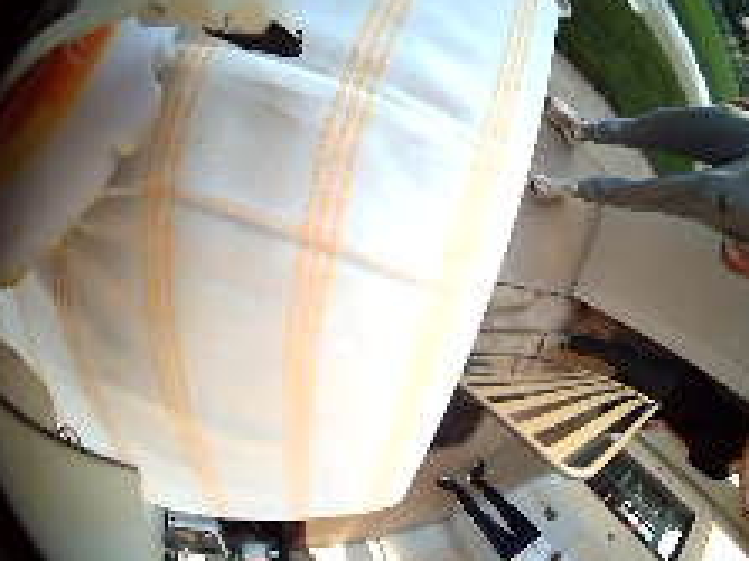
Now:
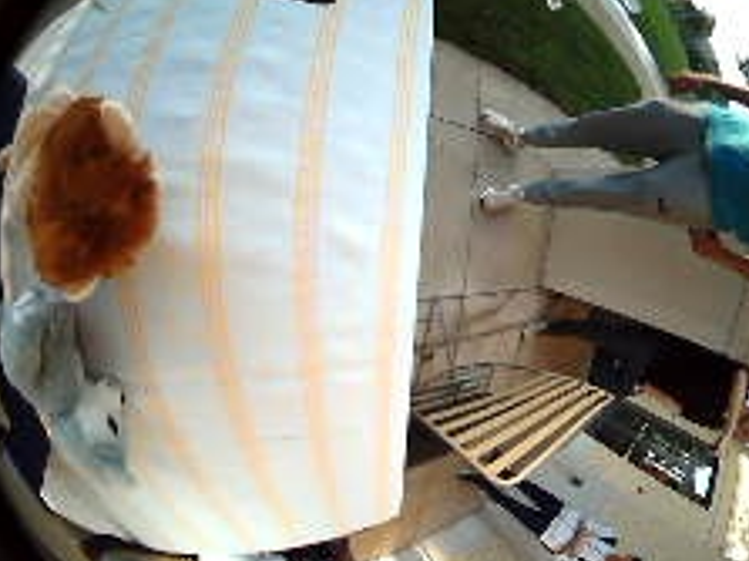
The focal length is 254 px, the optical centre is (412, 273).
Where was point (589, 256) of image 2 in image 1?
[629, 271]
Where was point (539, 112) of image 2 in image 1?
[601, 115]
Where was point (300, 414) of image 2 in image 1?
[304, 179]
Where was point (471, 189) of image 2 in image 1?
hidden
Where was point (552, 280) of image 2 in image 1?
[584, 289]
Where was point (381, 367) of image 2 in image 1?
[486, 155]
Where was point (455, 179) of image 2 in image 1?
hidden
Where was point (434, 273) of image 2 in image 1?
hidden
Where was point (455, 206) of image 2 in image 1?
hidden
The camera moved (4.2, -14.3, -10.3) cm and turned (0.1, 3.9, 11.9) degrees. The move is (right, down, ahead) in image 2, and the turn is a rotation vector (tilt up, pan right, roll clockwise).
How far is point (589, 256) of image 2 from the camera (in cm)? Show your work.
Same point in image 1: (629, 271)
Lens distortion: too large to triangulate
Depth ≈ 125.9 cm
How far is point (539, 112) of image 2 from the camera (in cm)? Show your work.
Same point in image 1: (601, 115)
Lens distortion: too large to triangulate
Depth ≈ 122.8 cm
